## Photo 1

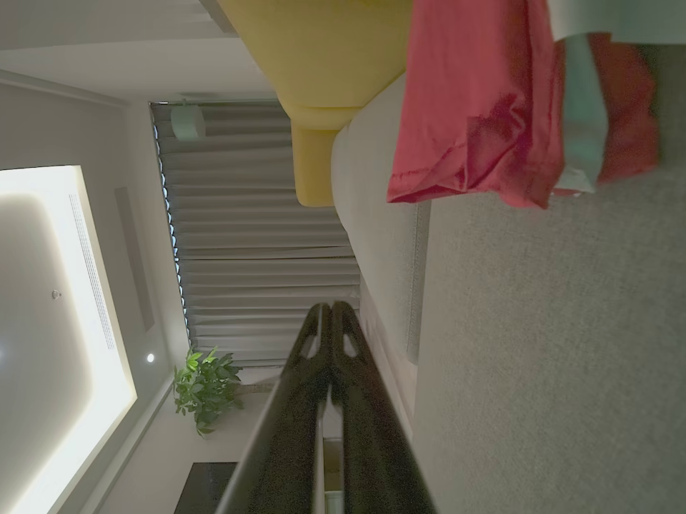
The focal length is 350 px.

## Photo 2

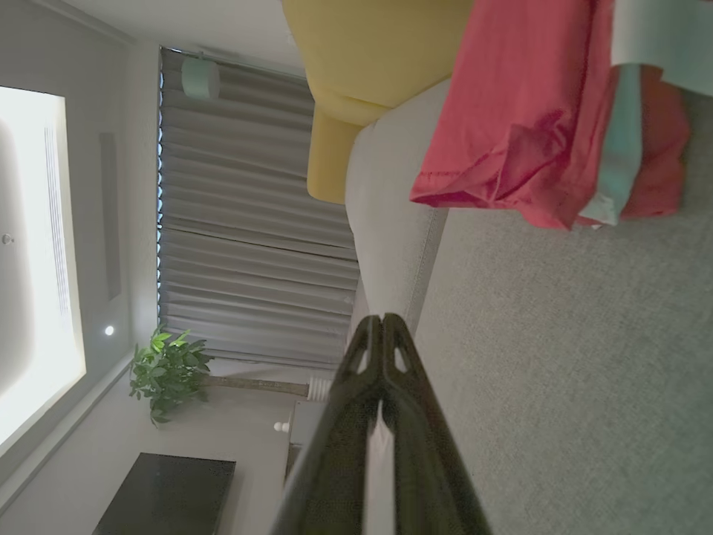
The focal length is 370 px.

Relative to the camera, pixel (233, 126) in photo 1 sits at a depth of 3.46 m.
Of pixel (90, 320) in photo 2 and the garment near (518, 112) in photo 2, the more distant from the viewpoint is pixel (90, 320) in photo 2.
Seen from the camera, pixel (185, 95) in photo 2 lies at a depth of 3.38 m.
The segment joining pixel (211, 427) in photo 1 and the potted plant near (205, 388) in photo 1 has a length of 0.40 m.
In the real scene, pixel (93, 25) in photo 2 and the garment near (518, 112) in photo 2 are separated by 3.49 m, point to point.
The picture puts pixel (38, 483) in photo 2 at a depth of 2.44 m.
